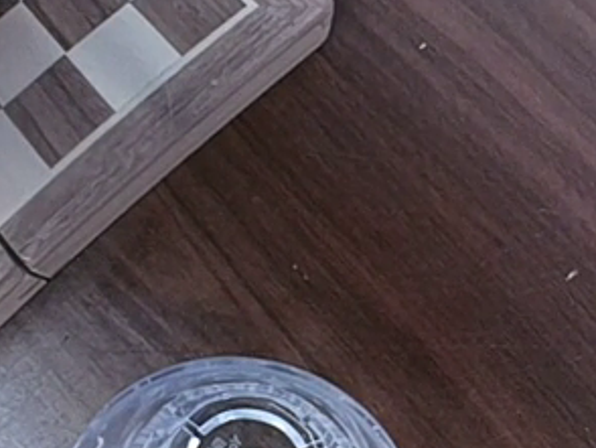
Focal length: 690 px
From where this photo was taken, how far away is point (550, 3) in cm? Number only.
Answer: 27.1
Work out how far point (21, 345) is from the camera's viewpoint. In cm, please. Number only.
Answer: 23.6
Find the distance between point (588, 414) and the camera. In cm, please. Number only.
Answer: 24.1
